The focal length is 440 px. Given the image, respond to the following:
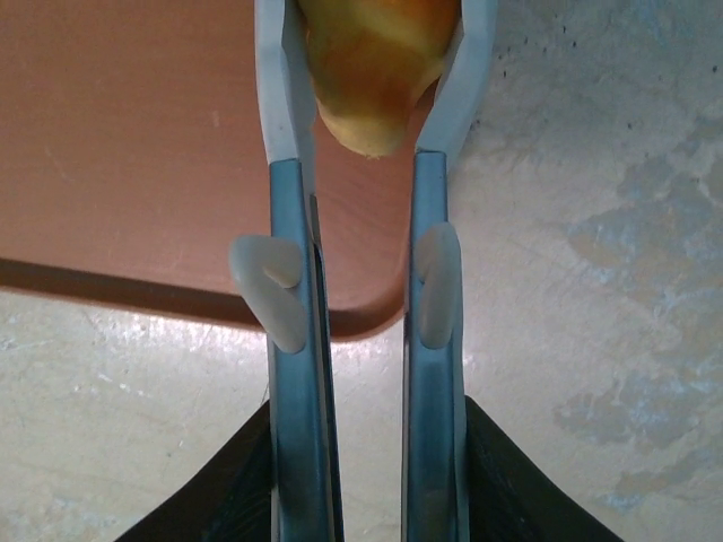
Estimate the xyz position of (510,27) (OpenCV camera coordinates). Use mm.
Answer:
(52, -84, 152)

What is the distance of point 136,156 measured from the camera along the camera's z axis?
0.17 m

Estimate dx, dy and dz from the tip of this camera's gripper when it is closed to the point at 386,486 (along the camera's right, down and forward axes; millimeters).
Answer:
(11, 76, 124)

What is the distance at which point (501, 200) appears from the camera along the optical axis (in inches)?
6.75

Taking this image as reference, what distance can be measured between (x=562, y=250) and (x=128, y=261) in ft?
0.59

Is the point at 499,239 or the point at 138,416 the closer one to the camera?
the point at 499,239

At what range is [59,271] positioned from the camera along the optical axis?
0.19 m

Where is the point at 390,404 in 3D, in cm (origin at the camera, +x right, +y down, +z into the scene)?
(1.3, 6.3, 20.5)

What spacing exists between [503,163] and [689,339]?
0.11 meters

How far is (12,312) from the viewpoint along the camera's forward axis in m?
0.20

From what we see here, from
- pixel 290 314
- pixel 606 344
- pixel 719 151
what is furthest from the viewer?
pixel 606 344

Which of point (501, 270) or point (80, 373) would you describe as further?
point (80, 373)

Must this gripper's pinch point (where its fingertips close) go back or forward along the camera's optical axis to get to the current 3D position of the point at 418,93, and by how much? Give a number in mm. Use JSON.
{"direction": "forward", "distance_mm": 29}

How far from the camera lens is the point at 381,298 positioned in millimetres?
185

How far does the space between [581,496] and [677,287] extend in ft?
0.37

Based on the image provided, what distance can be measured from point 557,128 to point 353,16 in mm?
90

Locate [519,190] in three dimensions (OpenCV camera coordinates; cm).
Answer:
(6.1, -3.0, 17.0)

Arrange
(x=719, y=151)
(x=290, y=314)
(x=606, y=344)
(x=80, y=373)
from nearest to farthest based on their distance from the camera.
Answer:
(x=290, y=314) < (x=719, y=151) < (x=606, y=344) < (x=80, y=373)

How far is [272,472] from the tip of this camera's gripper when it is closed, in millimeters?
26

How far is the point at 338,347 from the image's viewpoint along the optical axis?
19.6cm

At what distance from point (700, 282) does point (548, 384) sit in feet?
0.24

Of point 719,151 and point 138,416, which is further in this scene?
point 138,416

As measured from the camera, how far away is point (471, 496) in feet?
0.24

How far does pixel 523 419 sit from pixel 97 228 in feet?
0.67

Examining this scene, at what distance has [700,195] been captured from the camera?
0.17 m

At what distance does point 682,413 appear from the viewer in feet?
0.65

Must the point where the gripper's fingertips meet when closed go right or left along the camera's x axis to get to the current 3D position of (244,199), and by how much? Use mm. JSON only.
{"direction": "left", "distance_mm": 48}
